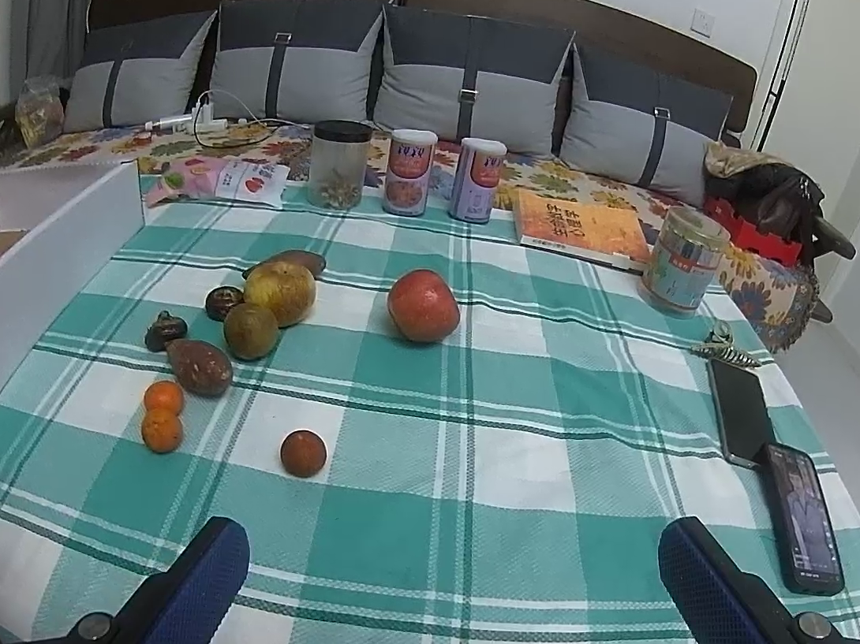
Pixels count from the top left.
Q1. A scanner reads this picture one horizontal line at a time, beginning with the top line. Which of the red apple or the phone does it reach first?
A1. the red apple

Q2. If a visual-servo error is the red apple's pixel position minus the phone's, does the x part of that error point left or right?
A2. left

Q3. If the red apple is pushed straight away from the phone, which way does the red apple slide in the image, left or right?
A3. left

